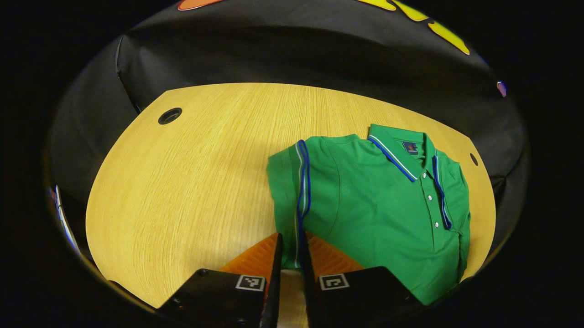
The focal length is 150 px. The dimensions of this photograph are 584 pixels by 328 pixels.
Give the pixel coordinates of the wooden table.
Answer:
[191, 182]

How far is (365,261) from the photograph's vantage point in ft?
0.343
